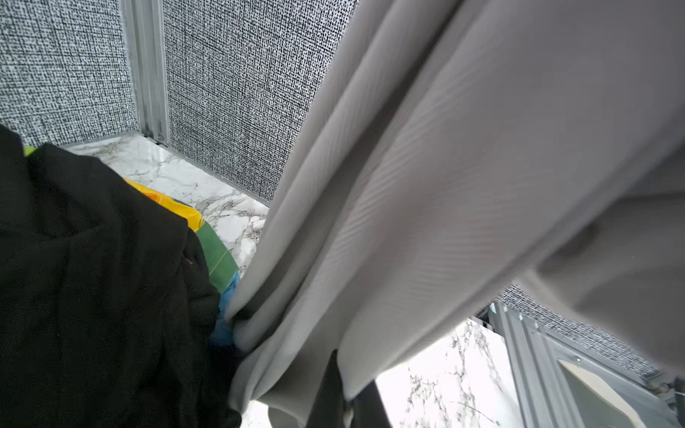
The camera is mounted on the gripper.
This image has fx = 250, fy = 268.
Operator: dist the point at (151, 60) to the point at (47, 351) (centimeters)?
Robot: 49.3
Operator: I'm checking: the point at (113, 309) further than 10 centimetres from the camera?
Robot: Yes
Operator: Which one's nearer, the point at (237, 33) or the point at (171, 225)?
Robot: point at (171, 225)
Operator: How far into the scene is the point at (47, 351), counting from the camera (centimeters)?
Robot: 11.2
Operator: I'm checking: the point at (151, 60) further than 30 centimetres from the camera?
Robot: Yes
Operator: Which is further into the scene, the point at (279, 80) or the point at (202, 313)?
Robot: point at (279, 80)
